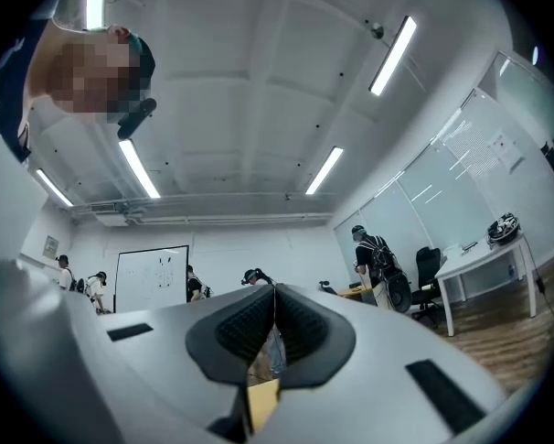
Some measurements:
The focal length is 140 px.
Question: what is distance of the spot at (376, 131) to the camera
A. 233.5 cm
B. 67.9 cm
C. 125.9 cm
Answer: A. 233.5 cm

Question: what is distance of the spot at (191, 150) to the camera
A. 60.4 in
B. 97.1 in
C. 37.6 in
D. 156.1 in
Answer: B. 97.1 in

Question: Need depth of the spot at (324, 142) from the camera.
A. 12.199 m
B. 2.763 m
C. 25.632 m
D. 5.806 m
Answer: B. 2.763 m

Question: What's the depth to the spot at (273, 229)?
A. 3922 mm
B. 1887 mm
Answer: A. 3922 mm

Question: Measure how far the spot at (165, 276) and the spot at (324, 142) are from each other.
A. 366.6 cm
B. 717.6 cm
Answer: A. 366.6 cm

